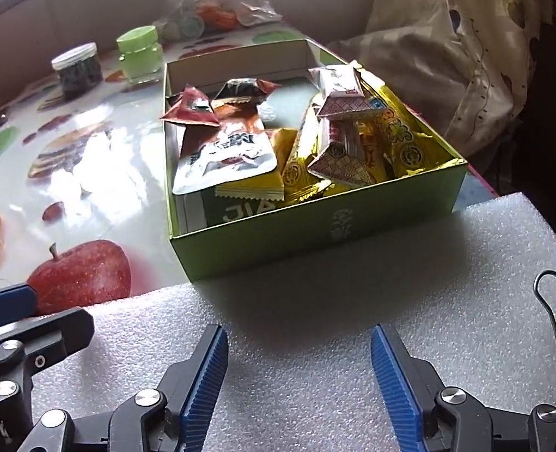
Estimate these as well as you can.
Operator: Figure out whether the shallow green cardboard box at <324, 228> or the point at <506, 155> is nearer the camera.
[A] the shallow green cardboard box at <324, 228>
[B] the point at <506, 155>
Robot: [A]
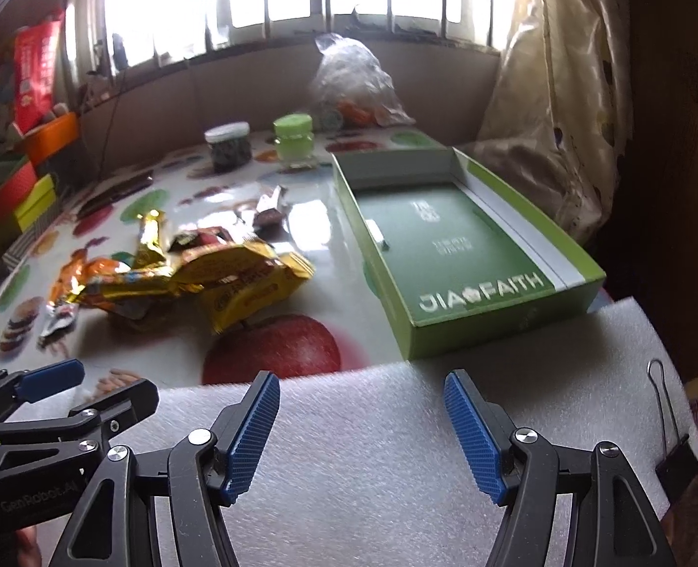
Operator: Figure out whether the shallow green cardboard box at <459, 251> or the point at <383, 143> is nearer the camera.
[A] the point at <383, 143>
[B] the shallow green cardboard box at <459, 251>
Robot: [B]
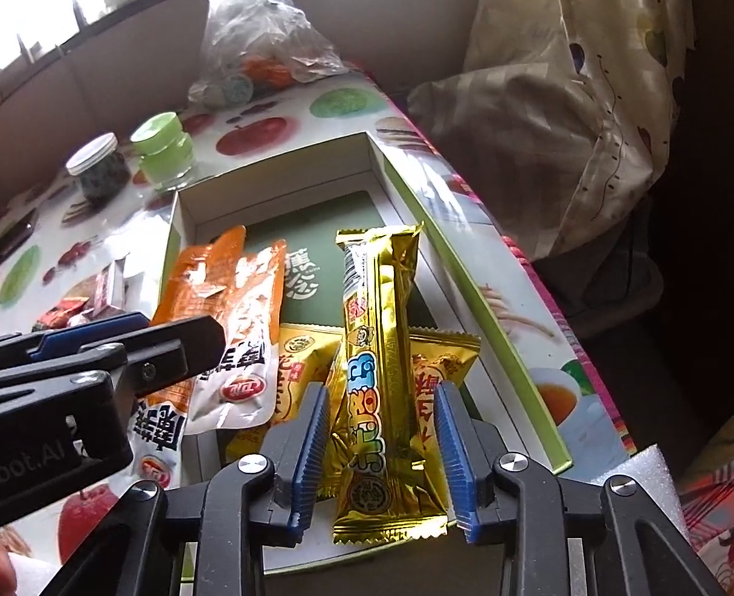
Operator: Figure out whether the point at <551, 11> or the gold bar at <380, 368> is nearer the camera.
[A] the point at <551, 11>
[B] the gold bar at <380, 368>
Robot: [B]
